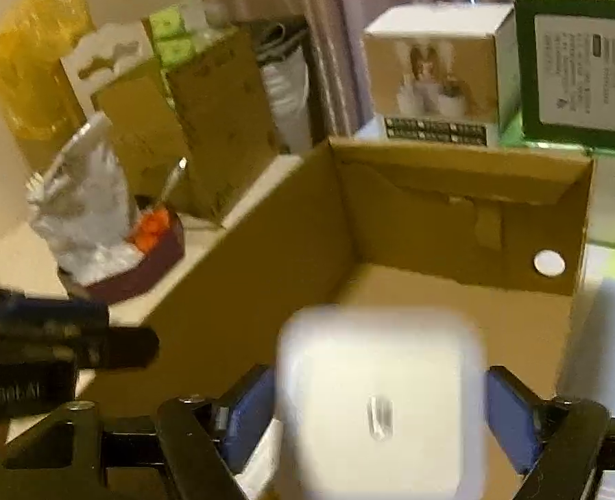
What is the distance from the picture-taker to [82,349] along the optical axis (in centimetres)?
17.1

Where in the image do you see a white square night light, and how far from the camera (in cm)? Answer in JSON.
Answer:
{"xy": [380, 413], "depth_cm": 11.5}

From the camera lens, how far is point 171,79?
1.074 m

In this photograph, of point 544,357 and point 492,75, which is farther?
point 492,75

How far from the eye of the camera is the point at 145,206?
1234 millimetres

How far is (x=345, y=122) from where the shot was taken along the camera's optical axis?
1.717 metres

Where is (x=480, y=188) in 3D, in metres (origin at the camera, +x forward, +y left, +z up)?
(0.358, -0.126, 0.045)

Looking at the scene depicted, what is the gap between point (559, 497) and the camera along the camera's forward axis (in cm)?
5.9

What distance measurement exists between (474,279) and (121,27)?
1395mm

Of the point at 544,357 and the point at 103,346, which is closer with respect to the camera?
the point at 103,346

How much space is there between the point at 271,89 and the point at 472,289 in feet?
3.938

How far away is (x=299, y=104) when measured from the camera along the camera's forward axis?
1.563 metres

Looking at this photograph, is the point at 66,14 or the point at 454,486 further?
the point at 66,14

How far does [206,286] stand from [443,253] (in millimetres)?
204

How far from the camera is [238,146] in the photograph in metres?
1.337

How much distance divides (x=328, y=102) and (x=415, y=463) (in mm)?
1679

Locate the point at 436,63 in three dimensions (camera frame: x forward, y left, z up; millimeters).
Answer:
(444, -116, 174)

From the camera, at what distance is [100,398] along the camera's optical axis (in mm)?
255
